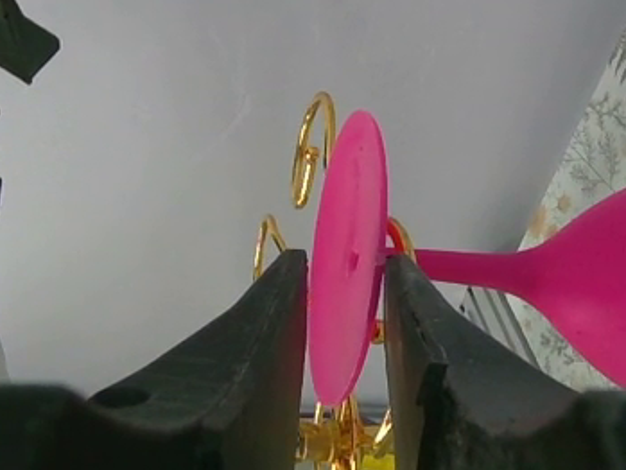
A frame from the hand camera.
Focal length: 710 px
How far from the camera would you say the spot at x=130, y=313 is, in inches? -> 32.4
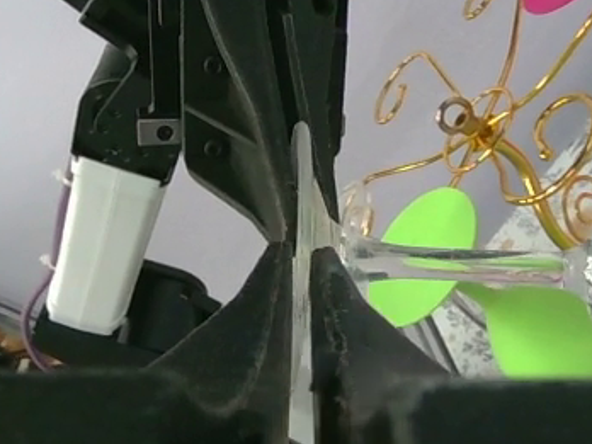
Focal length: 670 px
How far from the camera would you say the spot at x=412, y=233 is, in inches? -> 13.7
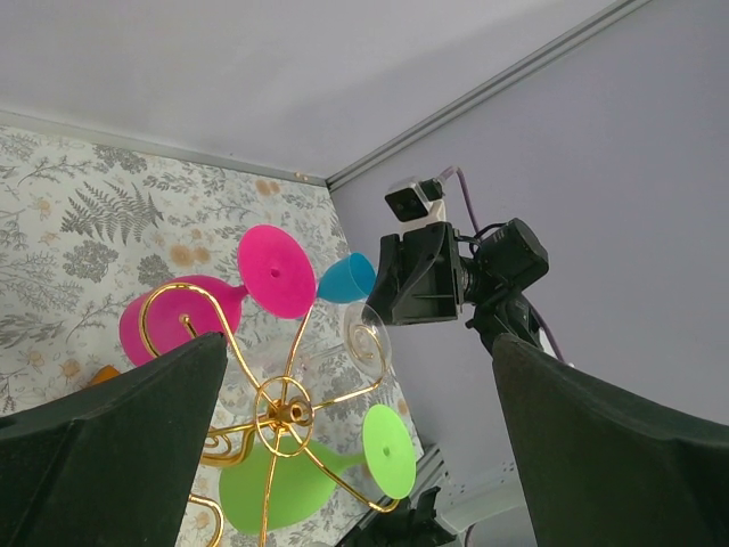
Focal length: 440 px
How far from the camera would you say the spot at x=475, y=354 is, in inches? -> 41.6
